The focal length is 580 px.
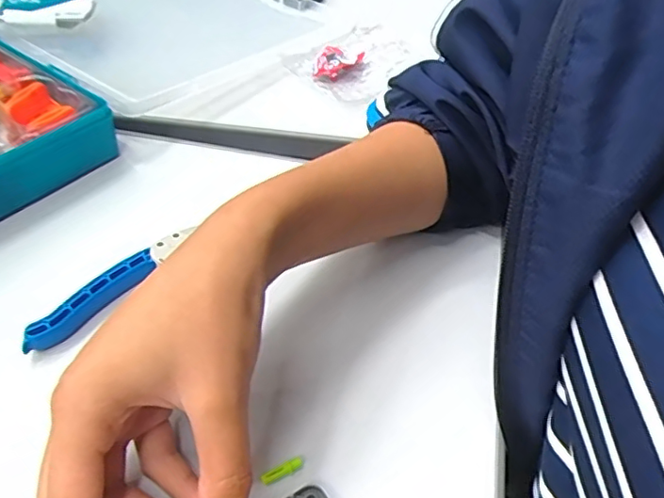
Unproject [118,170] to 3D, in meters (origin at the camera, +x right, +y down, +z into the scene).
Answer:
(-0.148, -0.054, 0.401)

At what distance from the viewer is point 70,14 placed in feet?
1.63

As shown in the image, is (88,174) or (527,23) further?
(88,174)

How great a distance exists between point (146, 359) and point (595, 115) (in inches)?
6.68

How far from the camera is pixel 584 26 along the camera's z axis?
6.91 inches

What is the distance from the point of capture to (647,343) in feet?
0.51

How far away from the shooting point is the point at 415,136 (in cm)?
32.6

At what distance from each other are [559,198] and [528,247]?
0.02m

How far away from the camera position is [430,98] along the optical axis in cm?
33.3

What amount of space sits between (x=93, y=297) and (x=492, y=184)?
22.7 centimetres

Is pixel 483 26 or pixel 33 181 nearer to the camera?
pixel 483 26

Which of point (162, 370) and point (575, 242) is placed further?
point (162, 370)

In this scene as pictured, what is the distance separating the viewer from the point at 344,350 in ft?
0.99

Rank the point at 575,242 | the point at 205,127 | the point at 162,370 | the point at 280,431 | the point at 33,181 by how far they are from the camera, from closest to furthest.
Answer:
the point at 575,242
the point at 162,370
the point at 280,431
the point at 33,181
the point at 205,127

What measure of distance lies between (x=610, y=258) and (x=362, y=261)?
18.5 cm

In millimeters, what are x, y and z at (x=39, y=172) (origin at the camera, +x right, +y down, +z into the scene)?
(-185, -48, 367)

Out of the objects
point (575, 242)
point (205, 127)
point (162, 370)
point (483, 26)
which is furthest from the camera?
point (205, 127)

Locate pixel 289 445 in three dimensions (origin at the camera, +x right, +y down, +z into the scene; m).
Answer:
(-0.019, 0.090, 0.266)

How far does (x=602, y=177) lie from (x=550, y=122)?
2.4 cm

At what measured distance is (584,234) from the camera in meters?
0.18

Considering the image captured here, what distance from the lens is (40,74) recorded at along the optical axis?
41.1 centimetres

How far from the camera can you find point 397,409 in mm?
284

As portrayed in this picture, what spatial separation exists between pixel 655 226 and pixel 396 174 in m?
0.16
